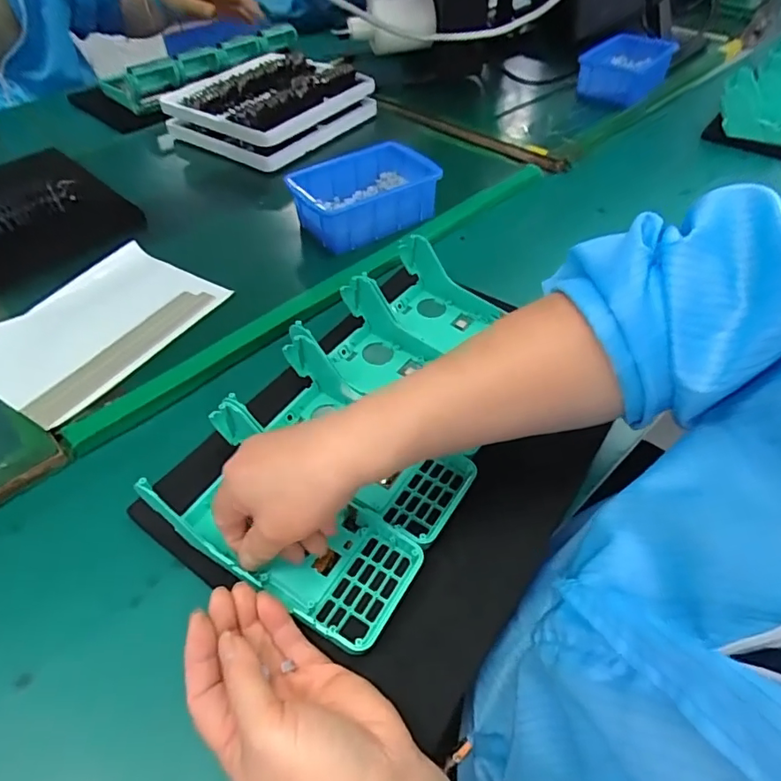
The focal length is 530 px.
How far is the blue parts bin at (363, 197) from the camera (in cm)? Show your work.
Endpoints: (299, 222), (441, 169)
Real span ≈ 16.5 cm
Span in pixels = √((441 − 299)² + (222 − 169)²) = 152 px
Depth = focal length × real span ÷ span in pixels = 530 × 16.5 ÷ 152 = 57.5 cm
